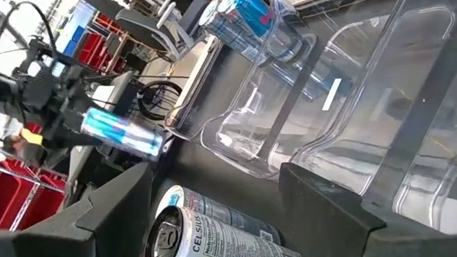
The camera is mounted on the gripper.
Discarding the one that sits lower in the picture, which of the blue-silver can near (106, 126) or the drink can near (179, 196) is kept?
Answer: the blue-silver can
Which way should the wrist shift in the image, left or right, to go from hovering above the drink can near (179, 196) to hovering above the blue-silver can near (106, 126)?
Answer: left
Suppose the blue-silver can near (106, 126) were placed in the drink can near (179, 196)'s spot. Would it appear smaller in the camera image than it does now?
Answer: no
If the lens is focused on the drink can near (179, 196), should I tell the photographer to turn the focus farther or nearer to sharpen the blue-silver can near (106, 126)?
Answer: farther
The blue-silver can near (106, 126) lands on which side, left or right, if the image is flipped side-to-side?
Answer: right
